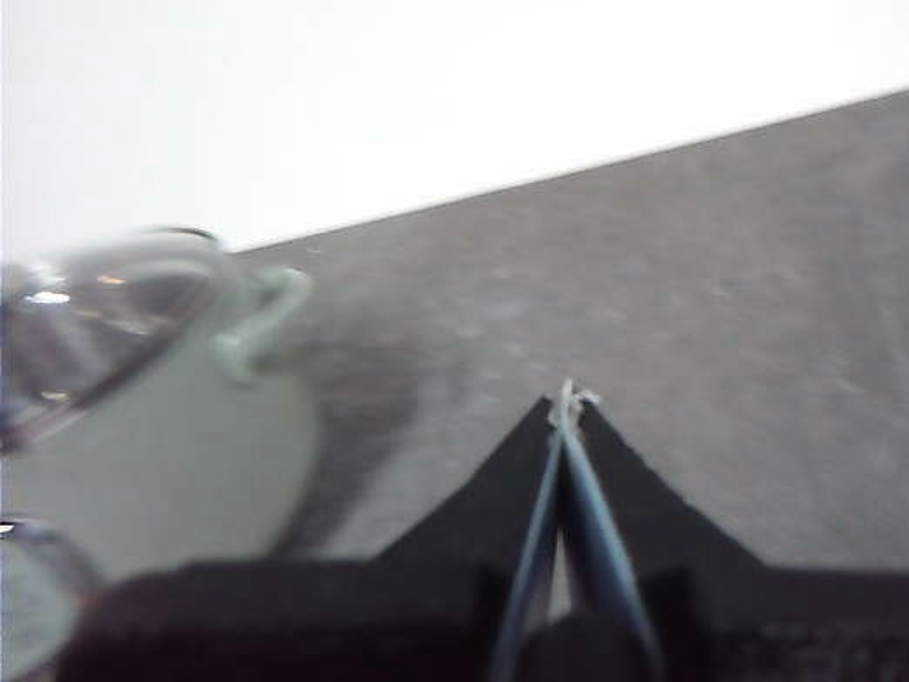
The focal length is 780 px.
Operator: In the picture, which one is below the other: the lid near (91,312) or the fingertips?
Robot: the fingertips
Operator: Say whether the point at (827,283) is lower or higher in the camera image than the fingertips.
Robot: higher
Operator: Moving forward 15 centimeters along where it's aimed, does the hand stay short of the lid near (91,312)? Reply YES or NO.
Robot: YES
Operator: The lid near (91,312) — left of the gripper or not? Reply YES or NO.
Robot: YES
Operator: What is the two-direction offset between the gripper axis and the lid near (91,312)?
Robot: 26.4 centimeters to the left, 11.1 centimeters down
